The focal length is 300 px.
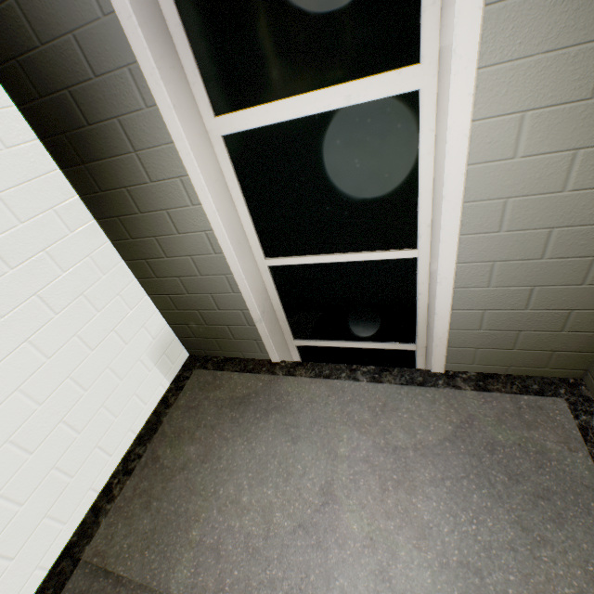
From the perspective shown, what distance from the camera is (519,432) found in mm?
1704

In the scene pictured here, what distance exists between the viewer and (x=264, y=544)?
158 cm

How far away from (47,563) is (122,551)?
0.45m

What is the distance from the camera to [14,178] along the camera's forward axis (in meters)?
1.60

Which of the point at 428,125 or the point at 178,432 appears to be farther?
the point at 178,432

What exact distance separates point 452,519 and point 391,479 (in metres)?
0.32

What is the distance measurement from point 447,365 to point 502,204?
1170 mm

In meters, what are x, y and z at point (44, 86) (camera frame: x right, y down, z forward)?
(-1.28, -1.06, 1.50)

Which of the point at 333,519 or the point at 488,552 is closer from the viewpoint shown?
the point at 488,552

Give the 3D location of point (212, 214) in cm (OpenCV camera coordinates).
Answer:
(-49, -48, 172)

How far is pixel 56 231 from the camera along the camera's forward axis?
179 centimetres

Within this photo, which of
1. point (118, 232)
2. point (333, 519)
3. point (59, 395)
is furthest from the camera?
point (118, 232)

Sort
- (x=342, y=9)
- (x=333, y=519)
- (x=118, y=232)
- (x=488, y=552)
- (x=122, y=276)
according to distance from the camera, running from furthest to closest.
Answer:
(x=122, y=276) > (x=118, y=232) > (x=333, y=519) > (x=488, y=552) > (x=342, y=9)

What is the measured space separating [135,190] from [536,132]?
1986 millimetres

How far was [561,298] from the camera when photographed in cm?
154

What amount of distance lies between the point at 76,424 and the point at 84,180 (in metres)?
1.53

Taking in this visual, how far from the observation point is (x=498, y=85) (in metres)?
1.08

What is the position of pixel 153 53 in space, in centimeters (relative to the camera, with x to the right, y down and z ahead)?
(-62, -106, 129)

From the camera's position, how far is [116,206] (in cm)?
190

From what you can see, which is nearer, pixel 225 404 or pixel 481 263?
pixel 481 263

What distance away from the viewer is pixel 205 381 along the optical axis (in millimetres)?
2557

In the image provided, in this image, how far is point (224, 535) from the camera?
1.66 metres

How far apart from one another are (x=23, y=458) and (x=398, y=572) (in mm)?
2020
